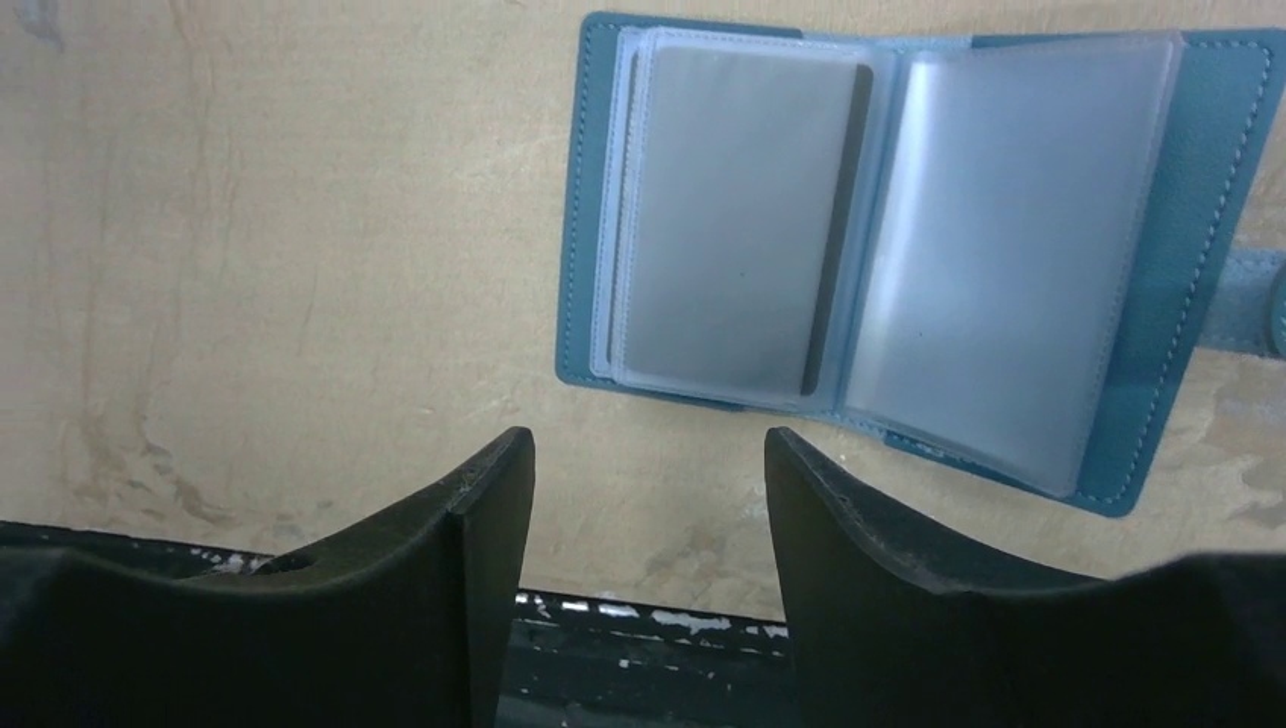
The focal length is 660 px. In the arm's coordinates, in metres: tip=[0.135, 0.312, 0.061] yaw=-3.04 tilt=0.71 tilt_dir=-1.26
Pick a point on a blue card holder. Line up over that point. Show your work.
Blue card holder: at (900, 226)
Spot straight below the gripper: (680, 390)
Gap right in the image ≈ 0.058 m
Gap up in the image ≈ 0.048 m
Image right, in the arm's axes = (cos(yaw), sin(yaw)) = (cos(-3.04), sin(-3.04)) = (-0.995, -0.101)
Image up, in the arm's axes = (-sin(yaw), cos(yaw)) = (0.101, -0.995)
Move = gap right × image right + gap up × image up = 0.058 × (-0.995, -0.101) + 0.048 × (0.101, -0.995) = (-0.053, -0.054) m
Target = tip + move = (0.135, 0.312) + (-0.053, -0.054) = (0.082, 0.258) m
Distance to move = √((-0.053)² + (-0.054)²) = 0.076 m
Already lined up (within 0.02 m)? 0.076 ≥ 0.02, so no
